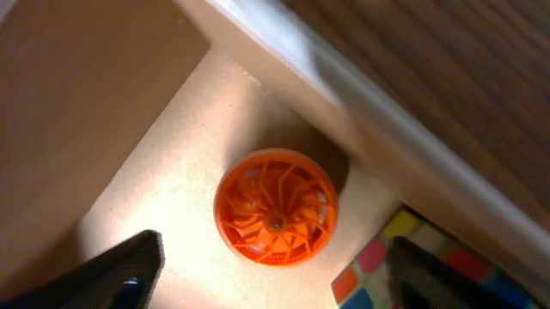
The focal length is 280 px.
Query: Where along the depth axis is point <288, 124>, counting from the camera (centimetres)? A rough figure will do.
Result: The depth is 14 centimetres.
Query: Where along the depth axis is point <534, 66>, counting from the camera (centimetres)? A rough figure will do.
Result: The depth is 13 centimetres.
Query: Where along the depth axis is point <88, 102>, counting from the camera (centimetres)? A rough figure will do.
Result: The depth is 9 centimetres.
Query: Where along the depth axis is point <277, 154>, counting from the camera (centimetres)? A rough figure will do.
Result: The depth is 11 centimetres.
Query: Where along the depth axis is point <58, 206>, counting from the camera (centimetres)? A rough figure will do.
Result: The depth is 11 centimetres.
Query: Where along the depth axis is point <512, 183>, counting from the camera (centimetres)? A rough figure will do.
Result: The depth is 14 centimetres.
